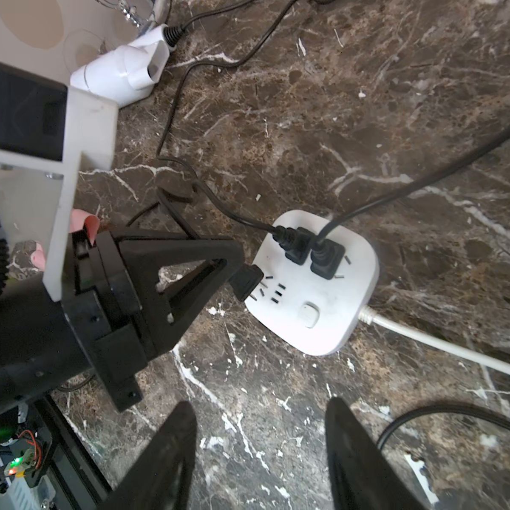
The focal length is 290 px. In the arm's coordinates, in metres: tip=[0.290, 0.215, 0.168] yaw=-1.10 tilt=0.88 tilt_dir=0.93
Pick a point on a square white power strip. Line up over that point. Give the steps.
Square white power strip: at (307, 307)
Going straight down, the gripper lands at: (351, 378)
Offset right in the image ≈ -0.024 m
Offset up in the image ≈ 0.049 m
Image right, in the arm's axes = (cos(yaw), sin(yaw)) = (cos(-1.10), sin(-1.10)) = (0.454, -0.891)
Image up, in the arm's axes = (-sin(yaw), cos(yaw)) = (0.891, 0.454)
Move = offset right · image right + offset up · image up = -0.024 · (0.454, -0.891) + 0.049 · (0.891, 0.454) = (0.033, 0.044) m
New position = tip + move = (0.290, 0.215) + (0.033, 0.044) = (0.323, 0.259) m
Distance to move = √(0.033² + 0.044²) = 0.055 m
Lined up already (within 0.02 m)? 0.055 ≥ 0.02, so no
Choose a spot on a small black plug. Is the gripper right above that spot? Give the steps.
Small black plug: at (244, 280)
Going straight down, the gripper lands at: (351, 378)
Offset right in the image ≈ -0.059 m
Offset up in the image ≈ 0.065 m
Image right, in the arm's axes = (cos(yaw), sin(yaw)) = (cos(-1.10), sin(-1.10)) = (0.454, -0.891)
Image up, in the arm's axes = (-sin(yaw), cos(yaw)) = (0.891, 0.454)
Move = offset right · image right + offset up · image up = -0.059 · (0.454, -0.891) + 0.065 · (0.891, 0.454) = (0.031, 0.082) m
New position = tip + move = (0.290, 0.215) + (0.031, 0.082) = (0.321, 0.297) m
Distance to move = √(0.031² + 0.082²) = 0.088 m
Lined up (within 0.02 m)? 0.088 ≥ 0.02, so no
